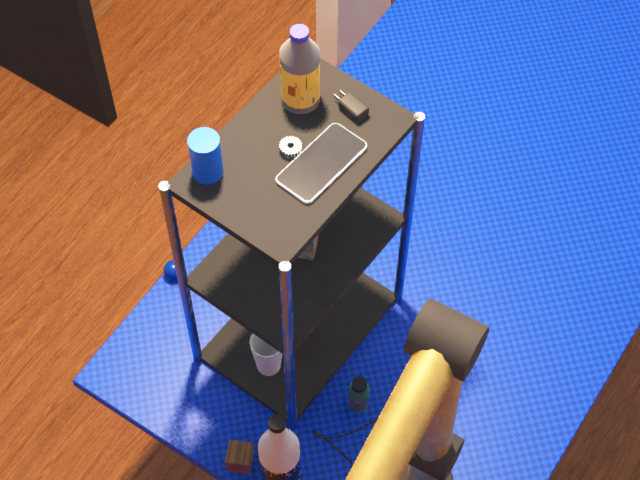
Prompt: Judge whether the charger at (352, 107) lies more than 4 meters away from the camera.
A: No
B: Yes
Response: A

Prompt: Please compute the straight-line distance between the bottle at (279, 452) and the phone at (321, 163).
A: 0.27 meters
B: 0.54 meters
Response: B

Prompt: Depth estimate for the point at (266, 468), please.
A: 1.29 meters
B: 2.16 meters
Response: B

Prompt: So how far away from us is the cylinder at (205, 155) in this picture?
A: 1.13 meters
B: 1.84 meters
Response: B

